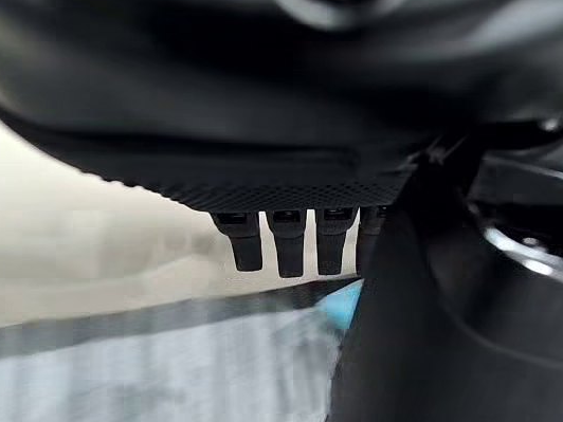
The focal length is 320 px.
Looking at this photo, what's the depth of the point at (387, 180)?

7.5 cm

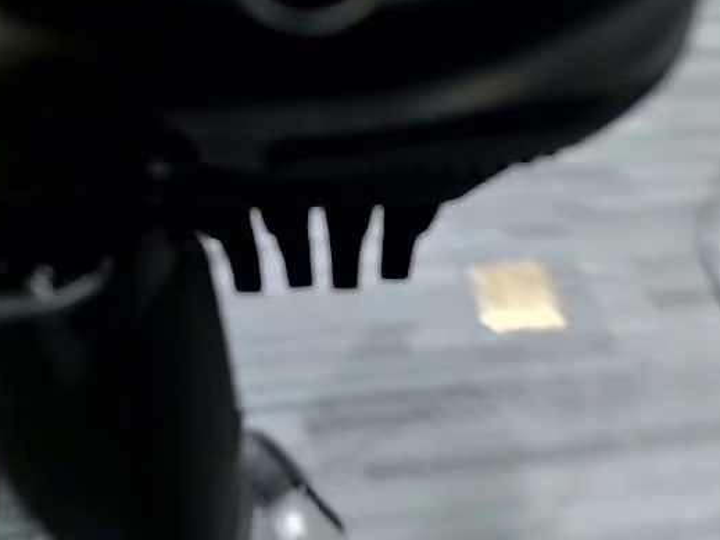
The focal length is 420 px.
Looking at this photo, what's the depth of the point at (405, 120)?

5.8 cm

